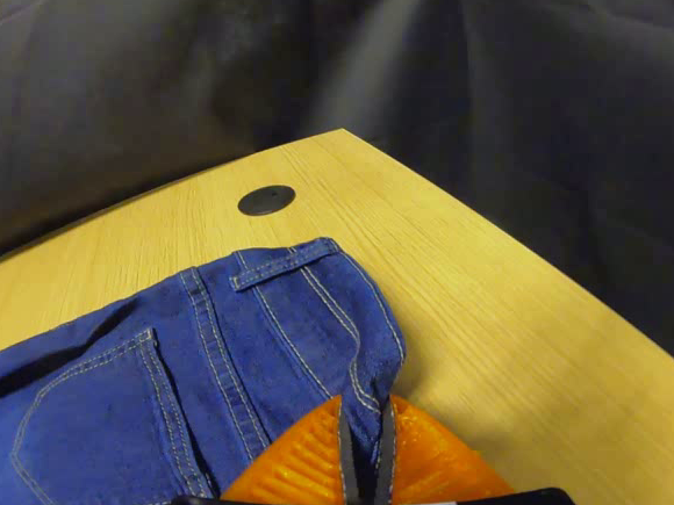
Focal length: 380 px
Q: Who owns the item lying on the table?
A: Can't tell from the photo
Q: At what distance from the camera does the point at (151, 396) appear in millimetres? A rough figure will do. Leave out the unit.
A: 168
Q: The point at (98, 423) is how far from the point at (502, 11) in millimetres? A rough figure will do. Leave out the unit.
A: 662
Q: Guess how far the point at (98, 423) is from the lens. I need it in millimetres. A rough figure will do. Leave out the unit.
A: 153
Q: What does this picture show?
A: A blue denim garment with pale stitching lies on a light wooden table in front of dark fabric, with part of it pinched between orange gripper fingers.
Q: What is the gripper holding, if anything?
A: An edge of the denim garment
Q: camera to the point at (502, 11) distance pls
I need it in millimetres. A rough figure will do. Leave out the unit.
A: 385
